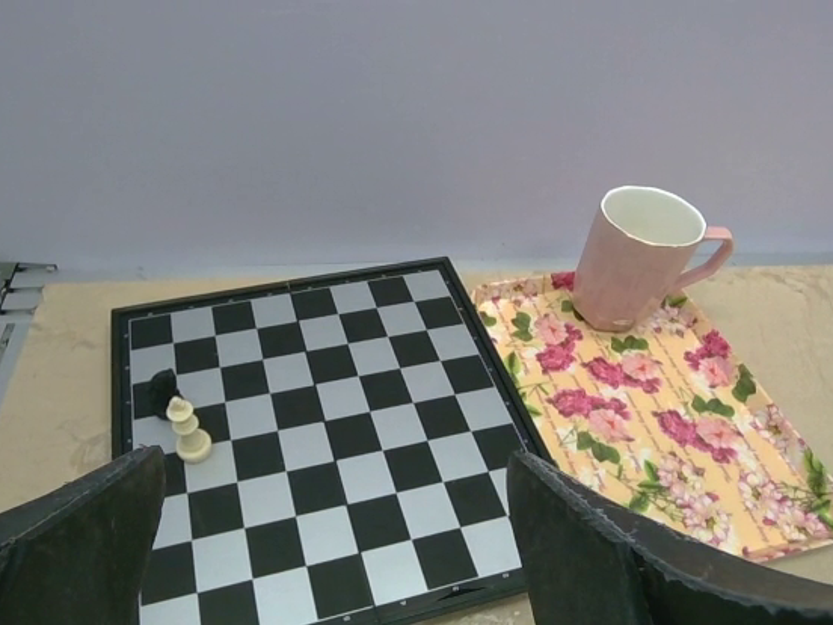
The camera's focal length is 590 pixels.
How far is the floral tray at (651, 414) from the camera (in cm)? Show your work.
True size: about 29.8 cm
Edges: (543, 276), (763, 559)
Size in pixels = sqrt((763 - 543)^2 + (559 - 276)^2) = 358 px
Distance from the camera = focal length * true size / size in pixels = 590 * 29.8 / 358 = 49.1 cm
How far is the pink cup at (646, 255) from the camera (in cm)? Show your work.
True size: about 12.7 cm
Edges: (597, 328), (684, 200)
Size in pixels = sqrt((684 - 597)^2 + (328 - 200)^2) = 155 px
Distance from the camera = focal length * true size / size in pixels = 590 * 12.7 / 155 = 48.3 cm
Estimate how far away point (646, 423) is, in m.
0.483
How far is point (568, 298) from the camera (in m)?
0.570
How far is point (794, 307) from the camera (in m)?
0.582
